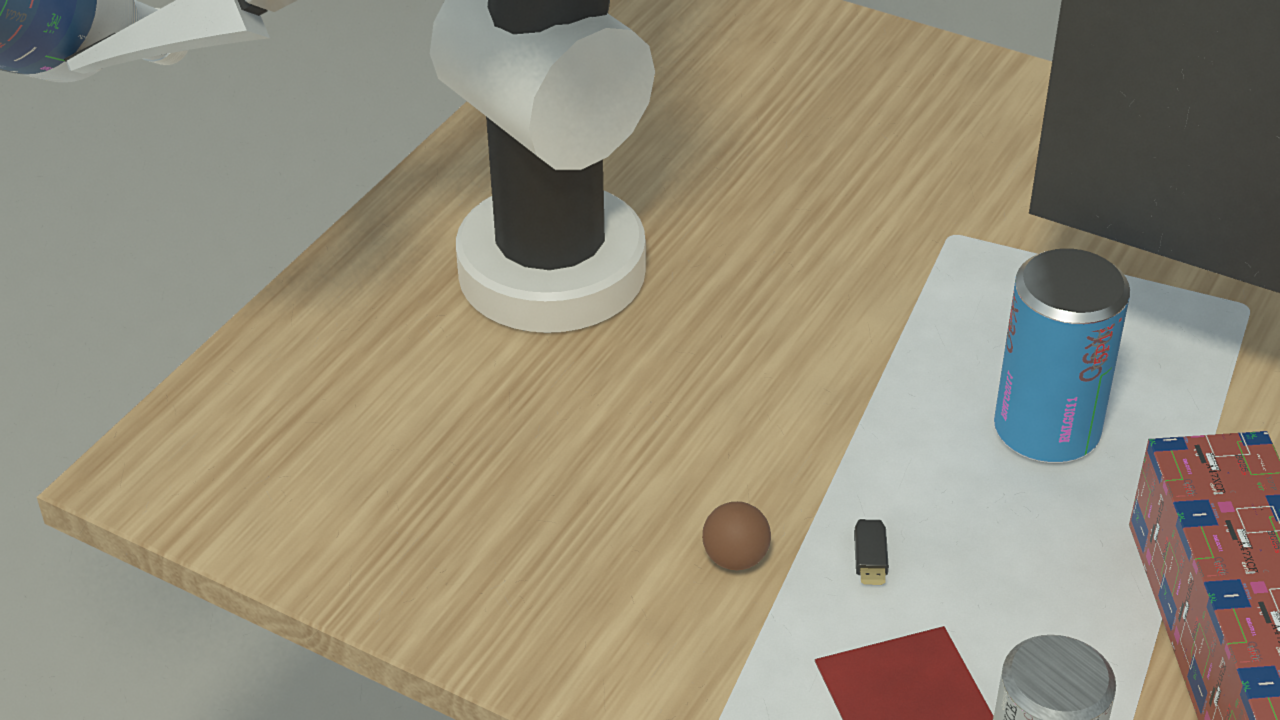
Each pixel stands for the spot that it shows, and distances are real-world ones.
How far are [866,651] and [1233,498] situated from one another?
21.8cm

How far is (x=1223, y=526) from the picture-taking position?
1.09 metres

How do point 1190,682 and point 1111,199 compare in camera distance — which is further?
point 1111,199

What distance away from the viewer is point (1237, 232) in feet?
3.81

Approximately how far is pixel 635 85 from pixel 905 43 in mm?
400

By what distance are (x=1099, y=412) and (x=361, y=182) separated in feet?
5.53

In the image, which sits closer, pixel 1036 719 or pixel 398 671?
pixel 1036 719

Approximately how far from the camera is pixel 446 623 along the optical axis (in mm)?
1148

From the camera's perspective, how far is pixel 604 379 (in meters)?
1.30

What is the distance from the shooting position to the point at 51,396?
2435 mm

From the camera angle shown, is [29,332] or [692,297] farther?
[29,332]

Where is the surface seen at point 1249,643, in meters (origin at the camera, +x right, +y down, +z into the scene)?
(0.312, 0.145, 1.035)

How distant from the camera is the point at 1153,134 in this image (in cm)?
115.0

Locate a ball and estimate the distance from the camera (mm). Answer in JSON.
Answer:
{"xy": [736, 535], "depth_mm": 1148}

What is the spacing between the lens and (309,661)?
83.94 inches

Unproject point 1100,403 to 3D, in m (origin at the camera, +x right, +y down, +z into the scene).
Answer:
(0.275, 0.026, 1.207)

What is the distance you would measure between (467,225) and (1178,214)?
18.37 inches

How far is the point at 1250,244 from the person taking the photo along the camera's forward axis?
1162 millimetres
